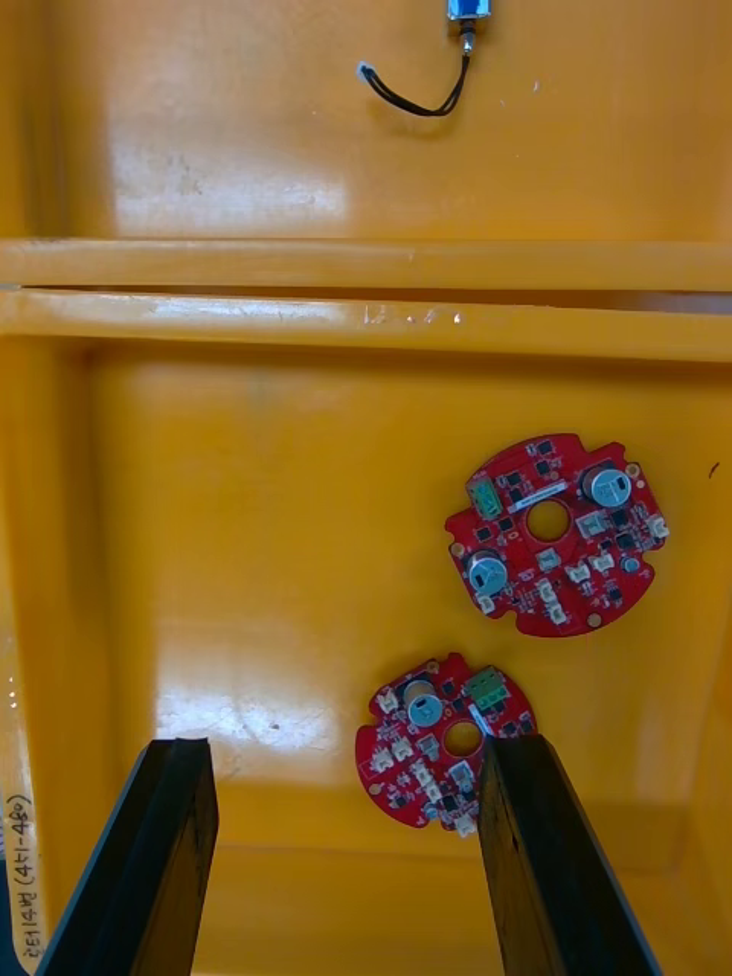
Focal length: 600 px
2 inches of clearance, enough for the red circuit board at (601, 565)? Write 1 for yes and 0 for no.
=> 0
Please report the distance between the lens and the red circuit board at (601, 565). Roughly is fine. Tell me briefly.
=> The distance between the lens and the red circuit board at (601, 565) is 10 inches.
